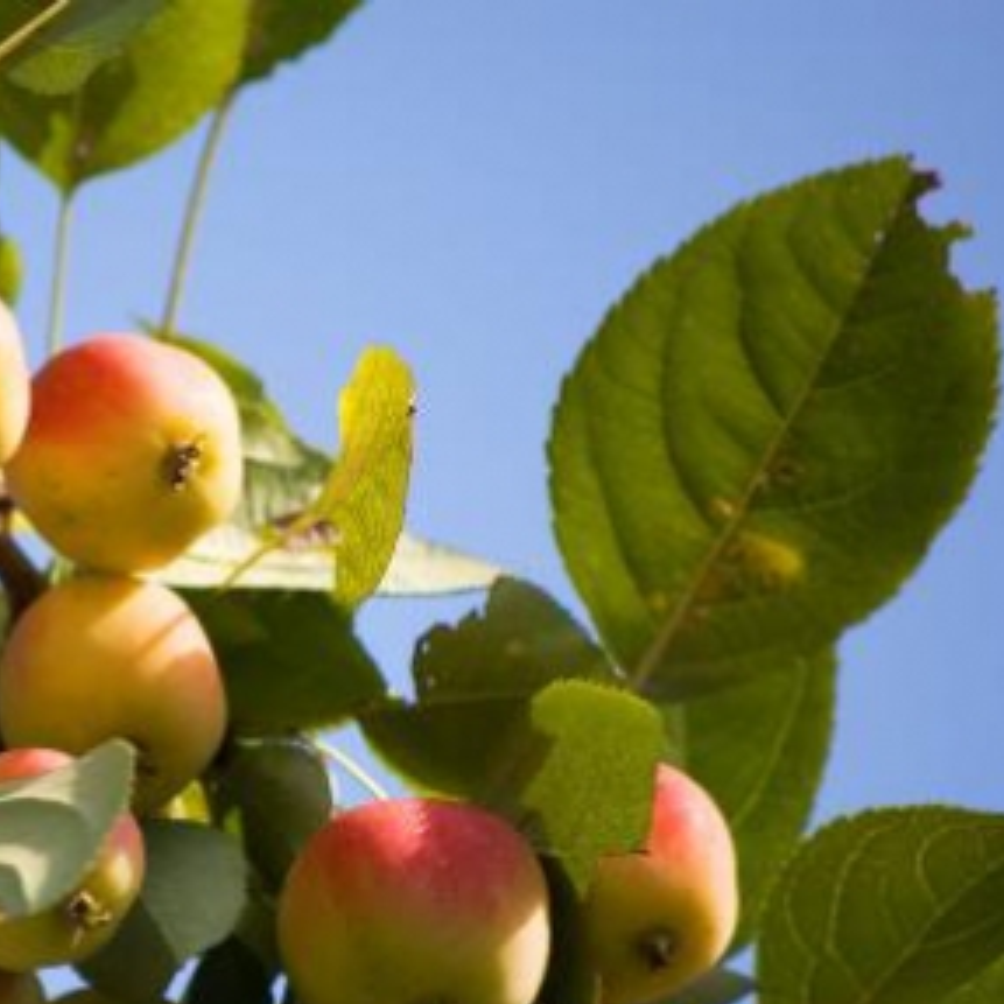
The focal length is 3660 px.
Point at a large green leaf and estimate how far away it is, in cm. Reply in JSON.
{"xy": [774, 432], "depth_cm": 48.4}
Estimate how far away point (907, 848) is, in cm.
46.8
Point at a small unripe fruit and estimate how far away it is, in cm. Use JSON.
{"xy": [414, 928], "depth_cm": 41.4}
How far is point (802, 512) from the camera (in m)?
0.485
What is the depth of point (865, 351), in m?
0.477
